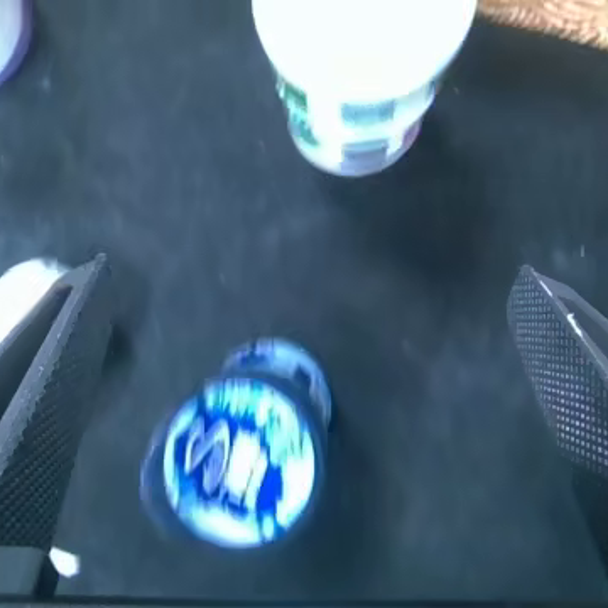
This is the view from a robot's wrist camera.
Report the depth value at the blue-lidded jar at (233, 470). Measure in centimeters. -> 14.7 cm
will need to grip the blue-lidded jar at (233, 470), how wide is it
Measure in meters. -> 0.042 m
